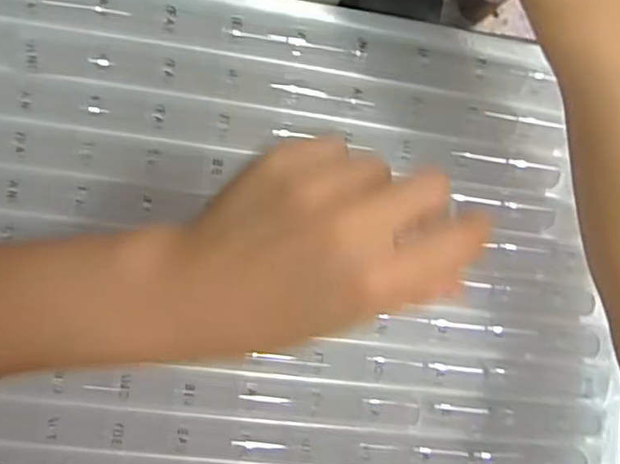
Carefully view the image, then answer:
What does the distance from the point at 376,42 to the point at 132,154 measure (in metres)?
0.16

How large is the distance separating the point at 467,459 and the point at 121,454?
0.22m

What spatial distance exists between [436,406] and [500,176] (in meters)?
0.15

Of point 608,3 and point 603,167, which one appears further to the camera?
point 603,167

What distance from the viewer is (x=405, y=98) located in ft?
1.26

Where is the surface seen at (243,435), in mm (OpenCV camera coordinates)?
(-41, 123, 367)

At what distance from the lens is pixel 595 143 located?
0.28m

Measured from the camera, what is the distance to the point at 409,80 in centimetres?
38.2

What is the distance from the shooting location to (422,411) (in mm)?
396

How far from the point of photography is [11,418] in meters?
0.34

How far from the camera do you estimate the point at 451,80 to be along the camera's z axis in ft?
1.27

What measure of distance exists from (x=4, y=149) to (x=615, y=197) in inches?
12.06

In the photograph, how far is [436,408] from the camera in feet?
1.31

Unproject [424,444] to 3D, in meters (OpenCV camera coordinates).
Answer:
(0.070, 0.134, 0.396)

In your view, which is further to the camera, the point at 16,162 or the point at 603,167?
the point at 16,162

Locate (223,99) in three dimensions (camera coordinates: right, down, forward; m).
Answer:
(-0.052, -0.077, 0.361)

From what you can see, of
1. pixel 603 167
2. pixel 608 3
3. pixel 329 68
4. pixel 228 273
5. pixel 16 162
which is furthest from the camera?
pixel 329 68

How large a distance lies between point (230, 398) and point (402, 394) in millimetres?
107

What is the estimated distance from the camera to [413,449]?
1.290 feet

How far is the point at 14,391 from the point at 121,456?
73mm

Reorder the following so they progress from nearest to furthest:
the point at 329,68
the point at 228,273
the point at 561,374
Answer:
the point at 228,273
the point at 329,68
the point at 561,374

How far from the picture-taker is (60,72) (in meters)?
0.34

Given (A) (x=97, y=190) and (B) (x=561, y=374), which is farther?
(B) (x=561, y=374)
